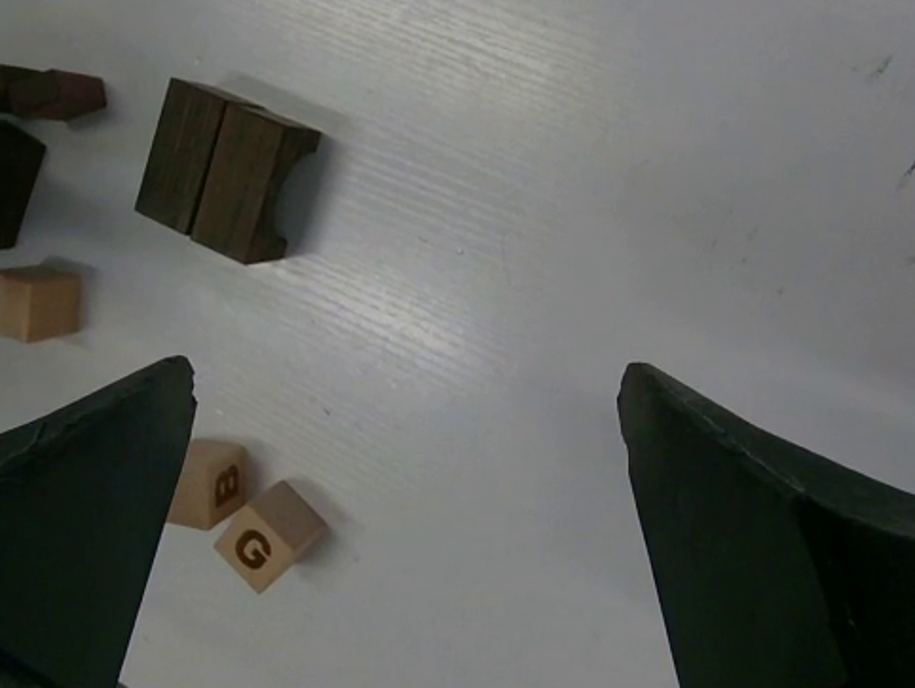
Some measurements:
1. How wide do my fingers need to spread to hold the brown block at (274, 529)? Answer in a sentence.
It's about 3.9 centimeters across.
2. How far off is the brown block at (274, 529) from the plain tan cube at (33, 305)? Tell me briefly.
Roughly 15.5 centimeters.
